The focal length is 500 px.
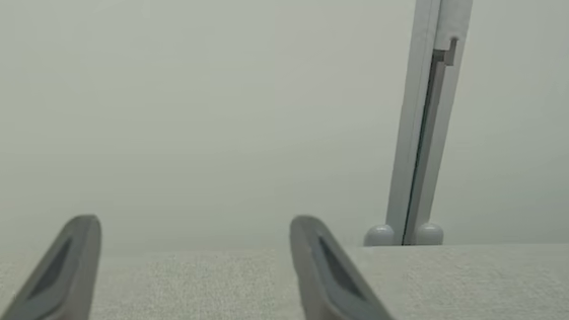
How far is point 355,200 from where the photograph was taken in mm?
724

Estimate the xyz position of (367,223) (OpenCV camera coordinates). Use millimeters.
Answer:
(119, 94, 739)

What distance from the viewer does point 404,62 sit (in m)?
0.666

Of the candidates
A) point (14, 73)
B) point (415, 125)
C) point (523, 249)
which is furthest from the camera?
point (415, 125)

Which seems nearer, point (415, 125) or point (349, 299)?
point (349, 299)

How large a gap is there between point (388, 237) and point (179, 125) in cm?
34.1

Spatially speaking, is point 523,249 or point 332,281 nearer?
point 332,281

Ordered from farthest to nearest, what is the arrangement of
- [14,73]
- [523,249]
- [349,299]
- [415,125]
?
[415,125]
[14,73]
[523,249]
[349,299]

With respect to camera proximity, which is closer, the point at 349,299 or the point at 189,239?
the point at 349,299

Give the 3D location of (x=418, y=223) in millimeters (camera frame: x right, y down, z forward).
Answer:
(192, 95, 753)

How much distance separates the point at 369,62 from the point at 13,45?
0.452m

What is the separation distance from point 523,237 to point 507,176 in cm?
10.7

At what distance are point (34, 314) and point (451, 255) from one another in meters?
0.413

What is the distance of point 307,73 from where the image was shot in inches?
25.80

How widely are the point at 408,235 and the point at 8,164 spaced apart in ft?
1.917

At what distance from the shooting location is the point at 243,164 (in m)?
0.686

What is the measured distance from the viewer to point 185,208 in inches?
27.53

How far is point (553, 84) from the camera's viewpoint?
69.8 centimetres

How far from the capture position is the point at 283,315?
1.090 feet

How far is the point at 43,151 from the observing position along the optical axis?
64.8cm

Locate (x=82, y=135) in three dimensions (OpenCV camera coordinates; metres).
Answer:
(-0.273, -0.034, 0.647)

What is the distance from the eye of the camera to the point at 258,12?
623mm

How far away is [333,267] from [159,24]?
0.578 meters
